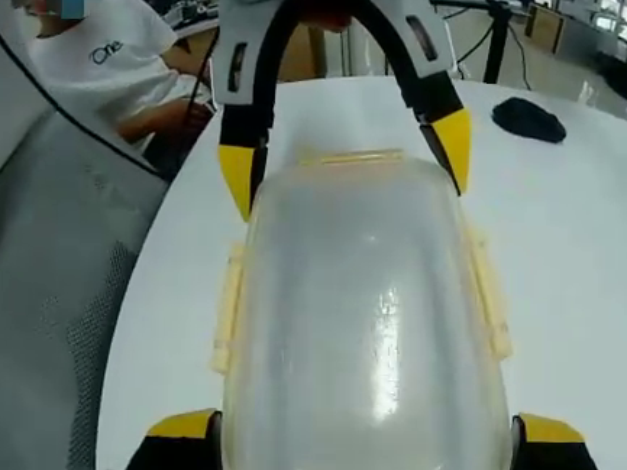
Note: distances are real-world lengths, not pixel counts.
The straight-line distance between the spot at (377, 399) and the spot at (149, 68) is 0.931 m.
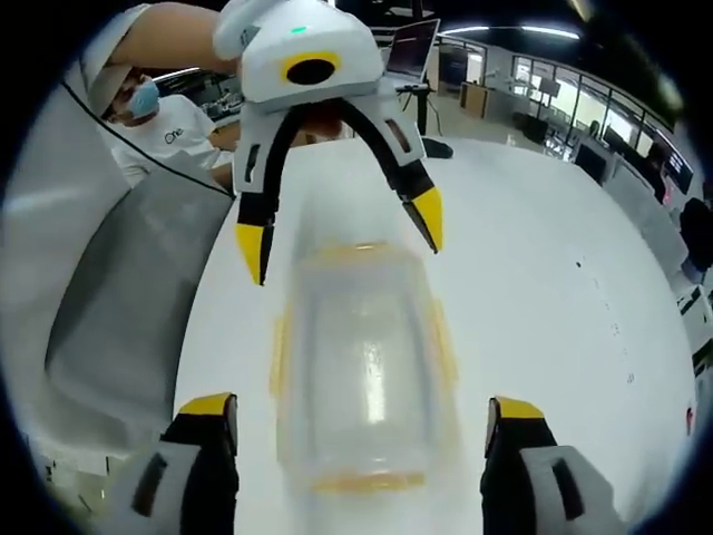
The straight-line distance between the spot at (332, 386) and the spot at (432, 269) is 0.173 m.
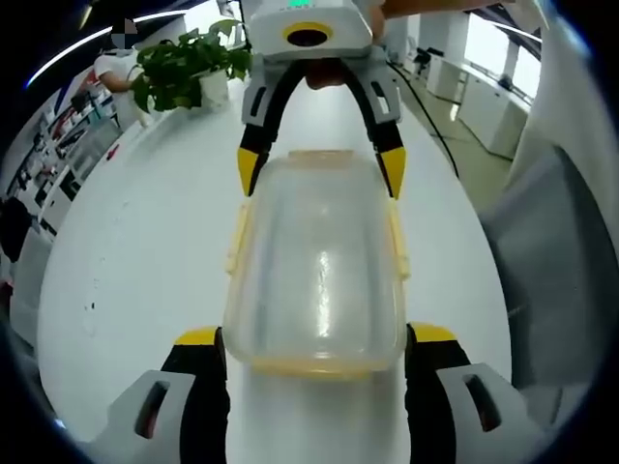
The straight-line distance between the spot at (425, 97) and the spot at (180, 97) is 3.459 m.
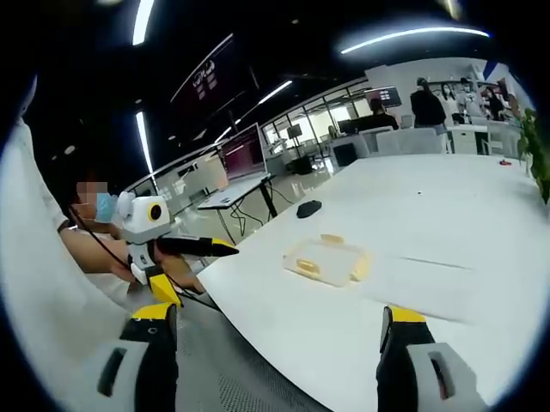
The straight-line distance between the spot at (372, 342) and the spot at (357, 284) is 0.118 m.
